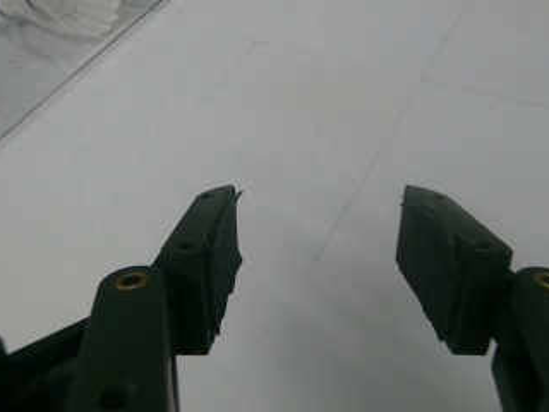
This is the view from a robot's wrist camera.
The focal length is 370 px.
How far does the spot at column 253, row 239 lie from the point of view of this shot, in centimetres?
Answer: ~18.0 cm
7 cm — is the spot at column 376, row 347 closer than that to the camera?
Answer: Nope
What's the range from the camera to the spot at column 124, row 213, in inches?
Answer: ~8.1 in
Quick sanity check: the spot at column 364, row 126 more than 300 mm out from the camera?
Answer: Nope
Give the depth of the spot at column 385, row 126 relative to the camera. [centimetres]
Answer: ~20.0 cm
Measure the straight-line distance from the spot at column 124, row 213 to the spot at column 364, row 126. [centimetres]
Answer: ~14.0 cm
